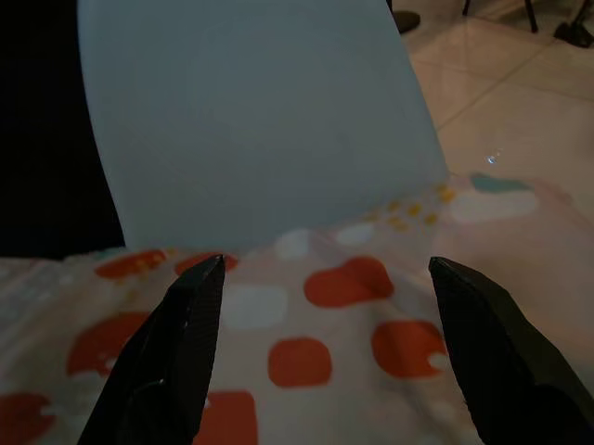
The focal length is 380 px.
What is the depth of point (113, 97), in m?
0.385
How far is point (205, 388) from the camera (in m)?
0.089
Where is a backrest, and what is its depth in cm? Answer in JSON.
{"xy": [252, 120], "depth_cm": 39.2}
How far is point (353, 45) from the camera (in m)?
0.352
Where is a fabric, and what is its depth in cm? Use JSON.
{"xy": [332, 356], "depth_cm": 27.5}
